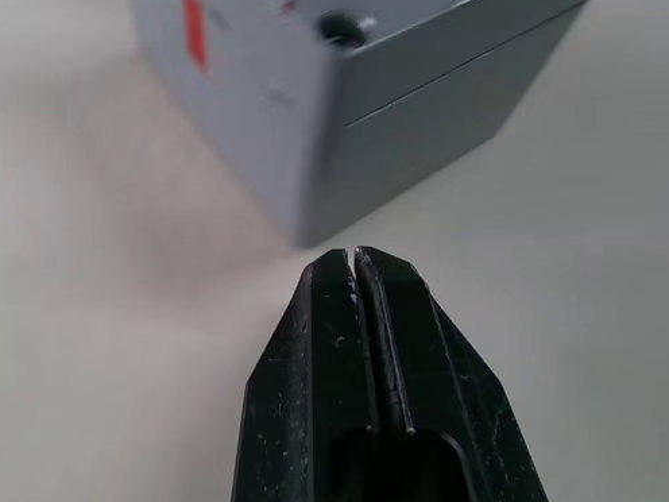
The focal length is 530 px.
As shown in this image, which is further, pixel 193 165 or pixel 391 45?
pixel 193 165

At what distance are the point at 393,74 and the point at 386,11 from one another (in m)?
0.010

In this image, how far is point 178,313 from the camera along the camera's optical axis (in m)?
0.111

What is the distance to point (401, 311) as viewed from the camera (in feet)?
0.233

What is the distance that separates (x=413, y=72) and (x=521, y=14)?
0.086 ft

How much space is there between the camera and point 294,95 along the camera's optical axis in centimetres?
8.5

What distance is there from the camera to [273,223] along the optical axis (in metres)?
0.125

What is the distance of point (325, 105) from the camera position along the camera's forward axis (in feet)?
0.266

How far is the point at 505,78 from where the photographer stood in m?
0.116

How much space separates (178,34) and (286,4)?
0.156ft

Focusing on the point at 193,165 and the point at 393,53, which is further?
the point at 193,165

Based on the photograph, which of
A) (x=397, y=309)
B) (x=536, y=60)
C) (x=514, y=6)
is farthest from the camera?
(x=536, y=60)

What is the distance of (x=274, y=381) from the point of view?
6.4 cm

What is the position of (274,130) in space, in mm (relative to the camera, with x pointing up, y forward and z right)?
(22, 97, -11)

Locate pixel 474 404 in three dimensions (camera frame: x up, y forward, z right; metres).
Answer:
(-0.017, 0.062, 0.016)

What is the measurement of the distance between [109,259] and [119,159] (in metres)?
0.028

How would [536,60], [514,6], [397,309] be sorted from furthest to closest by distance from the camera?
[536,60], [514,6], [397,309]

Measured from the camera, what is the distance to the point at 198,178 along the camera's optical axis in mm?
129

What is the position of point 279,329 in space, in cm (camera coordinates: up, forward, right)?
(-1.1, 7.3, -0.8)

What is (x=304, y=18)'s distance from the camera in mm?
74

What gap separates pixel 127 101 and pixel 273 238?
2.20 inches

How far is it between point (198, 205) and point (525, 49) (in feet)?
0.264

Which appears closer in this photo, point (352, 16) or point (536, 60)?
point (352, 16)
